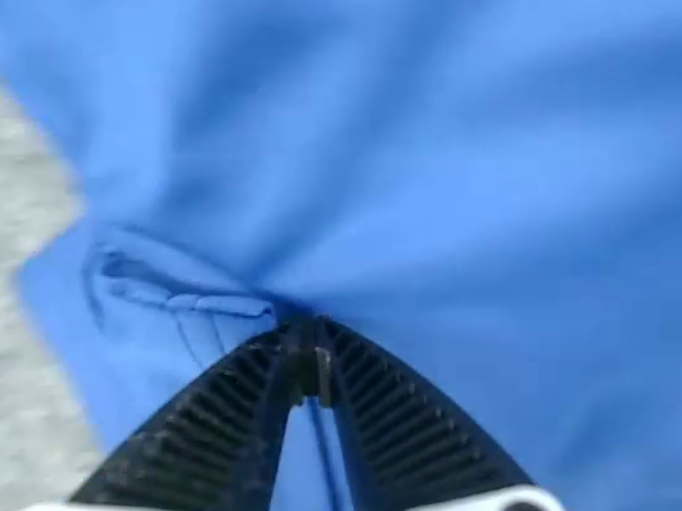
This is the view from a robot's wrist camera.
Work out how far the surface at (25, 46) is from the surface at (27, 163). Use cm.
2.3 cm.
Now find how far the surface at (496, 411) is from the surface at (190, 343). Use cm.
7.4 cm.
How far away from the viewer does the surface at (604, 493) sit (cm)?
14.8 cm.
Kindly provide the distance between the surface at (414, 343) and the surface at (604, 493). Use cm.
6.5 cm.
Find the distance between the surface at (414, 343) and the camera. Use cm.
13.4 cm.
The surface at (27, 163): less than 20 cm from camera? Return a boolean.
True
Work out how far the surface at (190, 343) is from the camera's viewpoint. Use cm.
13.3 cm.
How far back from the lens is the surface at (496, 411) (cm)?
14.0 cm.
